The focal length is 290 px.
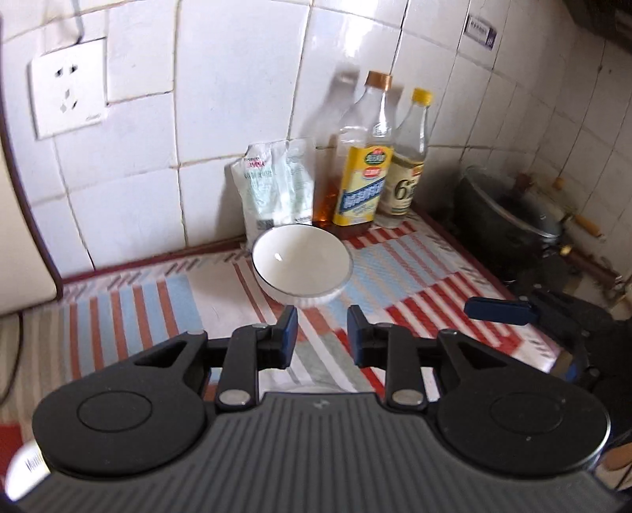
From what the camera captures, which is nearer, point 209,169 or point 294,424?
point 294,424

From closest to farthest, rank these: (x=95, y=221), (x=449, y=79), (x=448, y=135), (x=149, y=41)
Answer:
1. (x=149, y=41)
2. (x=95, y=221)
3. (x=449, y=79)
4. (x=448, y=135)

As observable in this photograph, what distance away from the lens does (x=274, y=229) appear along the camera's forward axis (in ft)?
1.210

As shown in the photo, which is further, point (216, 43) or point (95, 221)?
point (95, 221)

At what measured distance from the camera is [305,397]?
0.060 meters

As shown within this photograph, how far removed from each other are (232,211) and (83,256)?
0.231m

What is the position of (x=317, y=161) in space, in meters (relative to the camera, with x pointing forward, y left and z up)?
(0.420, 0.002, 0.120)

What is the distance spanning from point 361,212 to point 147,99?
331 mm

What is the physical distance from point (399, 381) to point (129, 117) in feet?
1.093

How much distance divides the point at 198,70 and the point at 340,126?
8.19 inches

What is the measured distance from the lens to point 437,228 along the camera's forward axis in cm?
55.0

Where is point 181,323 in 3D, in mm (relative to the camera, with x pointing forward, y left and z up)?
(305, 159, -92)

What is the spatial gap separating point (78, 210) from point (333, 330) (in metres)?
0.350

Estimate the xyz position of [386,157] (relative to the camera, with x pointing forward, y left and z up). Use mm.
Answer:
(395, -95, 122)

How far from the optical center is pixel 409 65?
383 millimetres

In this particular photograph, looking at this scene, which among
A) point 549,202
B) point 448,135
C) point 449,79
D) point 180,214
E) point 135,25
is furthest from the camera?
point 549,202

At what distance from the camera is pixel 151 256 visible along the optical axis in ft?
1.233

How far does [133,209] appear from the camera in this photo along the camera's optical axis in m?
0.318

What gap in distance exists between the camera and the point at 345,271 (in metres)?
0.339

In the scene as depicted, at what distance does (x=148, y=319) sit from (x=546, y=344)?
590 mm

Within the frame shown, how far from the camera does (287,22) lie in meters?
0.263

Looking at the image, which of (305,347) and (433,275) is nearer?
(305,347)

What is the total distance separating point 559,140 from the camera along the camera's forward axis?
0.780 meters
